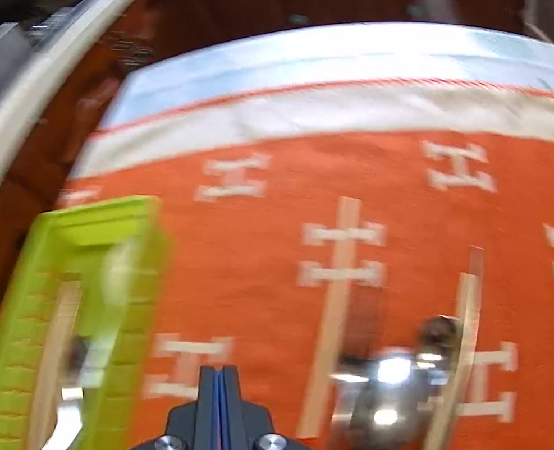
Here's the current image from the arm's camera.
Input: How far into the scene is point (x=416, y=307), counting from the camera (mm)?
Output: 180
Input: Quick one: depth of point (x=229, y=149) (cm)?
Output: 28.6
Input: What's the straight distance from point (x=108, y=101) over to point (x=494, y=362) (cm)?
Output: 64.5
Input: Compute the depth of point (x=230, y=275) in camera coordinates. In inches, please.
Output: 8.6
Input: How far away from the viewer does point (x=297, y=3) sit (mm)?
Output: 863
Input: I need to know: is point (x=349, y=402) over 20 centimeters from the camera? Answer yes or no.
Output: no
